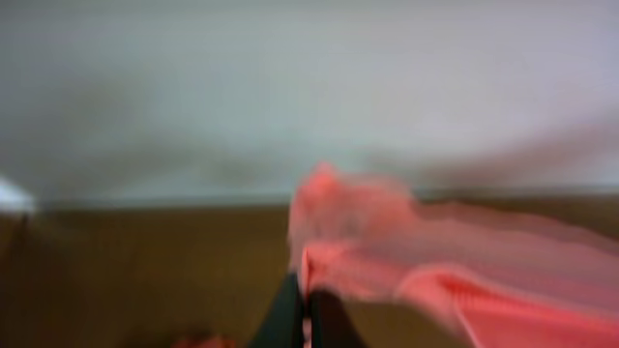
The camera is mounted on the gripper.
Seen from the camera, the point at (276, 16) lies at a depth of 29.7 cm.
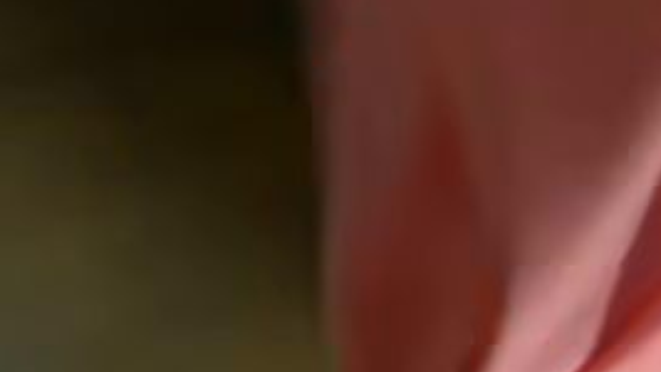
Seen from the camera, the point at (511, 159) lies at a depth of 16.6 cm.
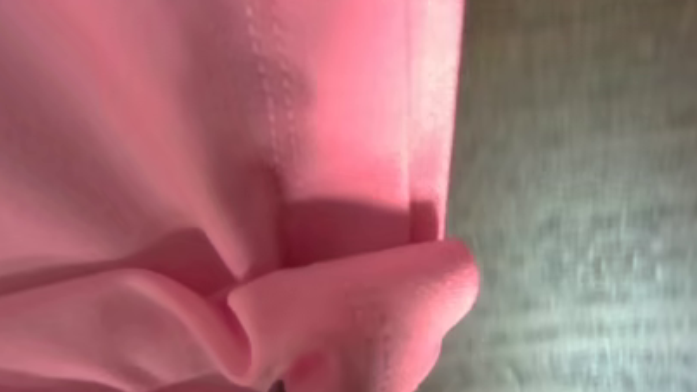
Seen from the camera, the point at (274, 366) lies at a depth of 8.7 cm.
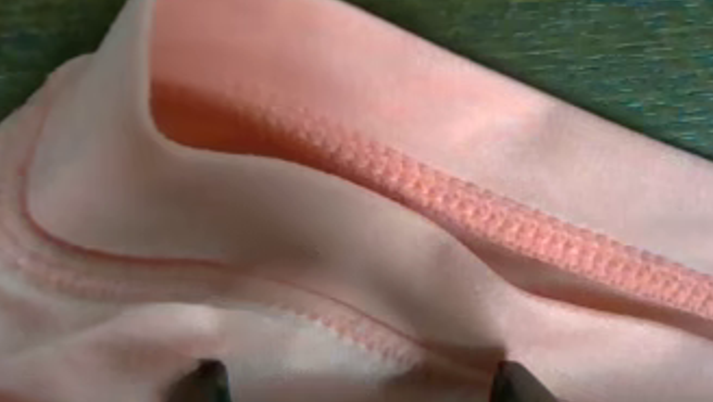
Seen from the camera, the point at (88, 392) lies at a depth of 9.3 cm.
